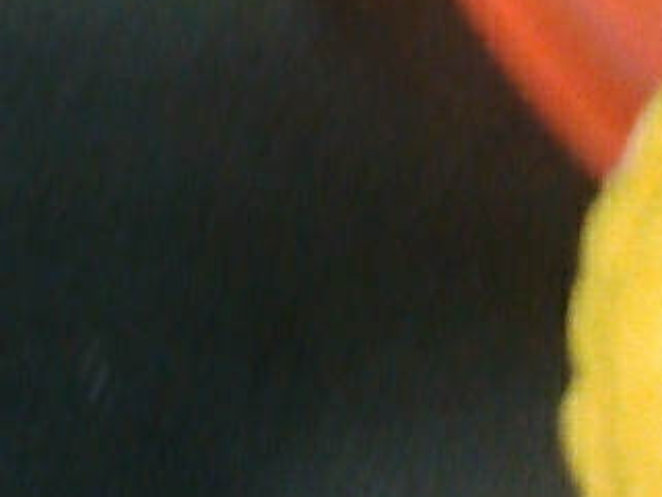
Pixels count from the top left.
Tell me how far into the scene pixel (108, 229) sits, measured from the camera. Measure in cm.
Looks like 13.1 centimetres.
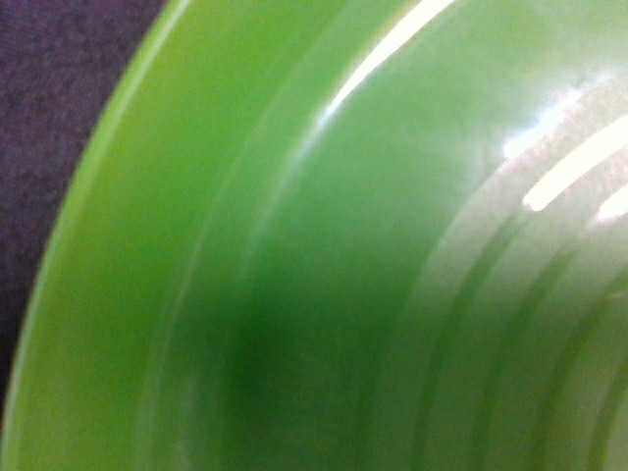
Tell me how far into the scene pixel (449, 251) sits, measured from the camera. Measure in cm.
Looks like 7.2 centimetres.
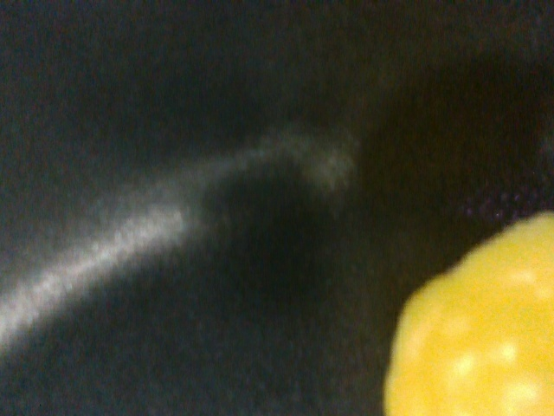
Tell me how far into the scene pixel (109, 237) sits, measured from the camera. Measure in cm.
Looks like 6.4 centimetres.
